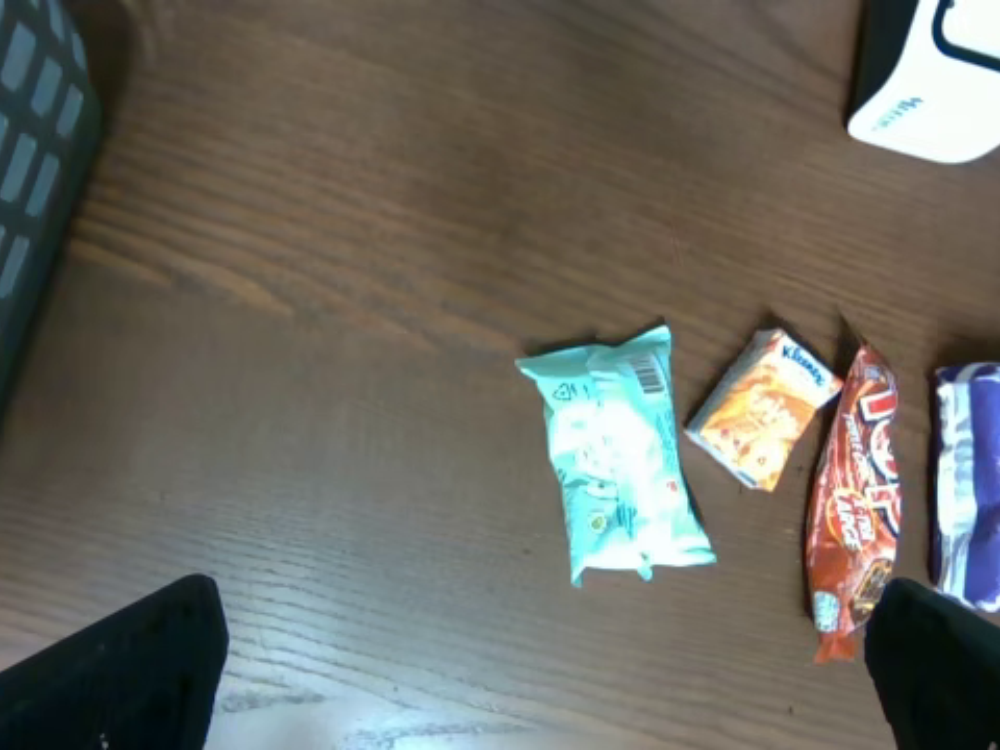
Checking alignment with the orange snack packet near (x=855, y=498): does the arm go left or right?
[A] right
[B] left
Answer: A
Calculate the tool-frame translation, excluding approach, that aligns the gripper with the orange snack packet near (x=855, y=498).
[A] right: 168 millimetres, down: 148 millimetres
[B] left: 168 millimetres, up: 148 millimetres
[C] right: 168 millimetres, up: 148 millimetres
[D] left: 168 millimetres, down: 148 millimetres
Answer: A
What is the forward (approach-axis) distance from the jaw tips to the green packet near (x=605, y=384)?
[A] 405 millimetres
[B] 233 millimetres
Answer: B
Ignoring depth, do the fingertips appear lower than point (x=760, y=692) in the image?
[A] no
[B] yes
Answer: A
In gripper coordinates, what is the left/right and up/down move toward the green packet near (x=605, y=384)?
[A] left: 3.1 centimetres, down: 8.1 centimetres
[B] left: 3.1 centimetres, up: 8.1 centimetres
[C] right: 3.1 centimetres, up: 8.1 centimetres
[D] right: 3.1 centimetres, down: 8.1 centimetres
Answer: D
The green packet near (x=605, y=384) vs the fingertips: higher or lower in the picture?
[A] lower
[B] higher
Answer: B
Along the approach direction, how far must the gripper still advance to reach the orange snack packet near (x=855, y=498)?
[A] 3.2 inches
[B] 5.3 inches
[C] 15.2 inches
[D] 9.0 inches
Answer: D
